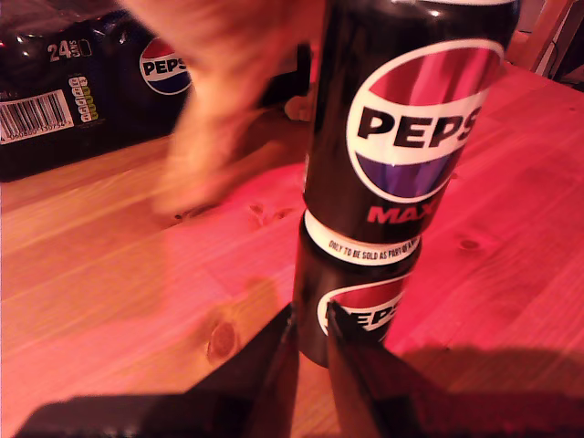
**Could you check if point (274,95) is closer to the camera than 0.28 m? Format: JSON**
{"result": false}

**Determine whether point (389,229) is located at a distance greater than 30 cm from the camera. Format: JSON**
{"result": false}

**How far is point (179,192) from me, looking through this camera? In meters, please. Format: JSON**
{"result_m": 0.381}

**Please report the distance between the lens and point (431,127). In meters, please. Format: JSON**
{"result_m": 0.135}

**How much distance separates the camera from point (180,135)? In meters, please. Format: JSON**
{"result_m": 0.450}

